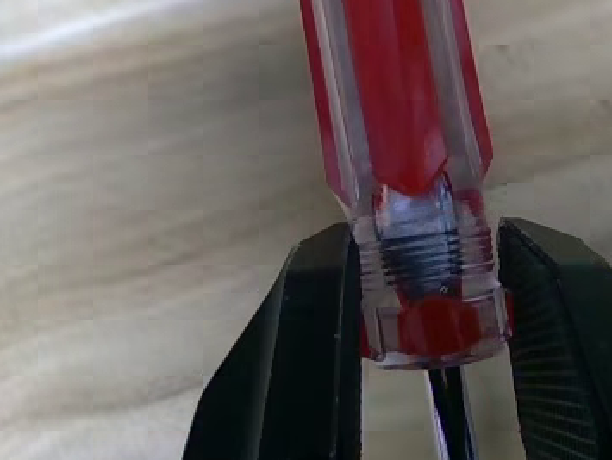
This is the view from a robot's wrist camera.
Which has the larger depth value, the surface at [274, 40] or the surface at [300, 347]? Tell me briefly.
My answer is the surface at [274, 40].
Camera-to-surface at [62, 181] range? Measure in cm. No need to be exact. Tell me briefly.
About 14 cm.
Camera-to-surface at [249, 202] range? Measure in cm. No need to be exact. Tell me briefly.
Somewhere near 13 cm.
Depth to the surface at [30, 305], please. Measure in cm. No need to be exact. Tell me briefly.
The depth is 13 cm.
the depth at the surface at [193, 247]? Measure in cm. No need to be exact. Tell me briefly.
It's 13 cm away.
